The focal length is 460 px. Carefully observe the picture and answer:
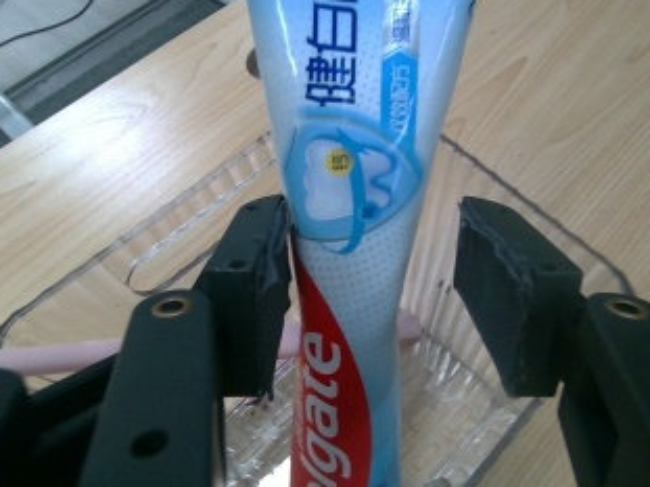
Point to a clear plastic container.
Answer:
(164, 224)

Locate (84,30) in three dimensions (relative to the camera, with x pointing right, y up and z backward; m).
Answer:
(-0.753, 0.670, -1.445)

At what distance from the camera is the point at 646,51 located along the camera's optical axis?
0.922ft

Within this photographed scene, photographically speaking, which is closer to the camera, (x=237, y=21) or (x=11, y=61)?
(x=237, y=21)

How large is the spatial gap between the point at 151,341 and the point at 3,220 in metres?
0.261

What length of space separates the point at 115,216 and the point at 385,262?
0.210 m

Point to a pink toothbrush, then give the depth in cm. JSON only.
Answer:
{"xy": [59, 356], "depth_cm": 9.8}

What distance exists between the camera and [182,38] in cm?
34.3

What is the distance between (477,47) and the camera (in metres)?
0.301

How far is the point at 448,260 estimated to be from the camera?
0.156 meters

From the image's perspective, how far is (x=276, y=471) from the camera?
0.181 m

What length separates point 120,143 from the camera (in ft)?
0.957

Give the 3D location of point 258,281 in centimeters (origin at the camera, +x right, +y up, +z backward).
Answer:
(-1.1, -0.6, -7.7)

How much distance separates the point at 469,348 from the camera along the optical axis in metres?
0.185

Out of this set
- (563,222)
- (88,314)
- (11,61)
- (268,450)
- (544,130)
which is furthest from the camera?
(11,61)

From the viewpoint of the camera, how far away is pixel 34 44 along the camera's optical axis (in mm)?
1433

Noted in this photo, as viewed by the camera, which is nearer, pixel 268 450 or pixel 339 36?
pixel 339 36

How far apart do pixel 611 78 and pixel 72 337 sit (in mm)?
314

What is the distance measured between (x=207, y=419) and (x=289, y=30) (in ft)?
0.220
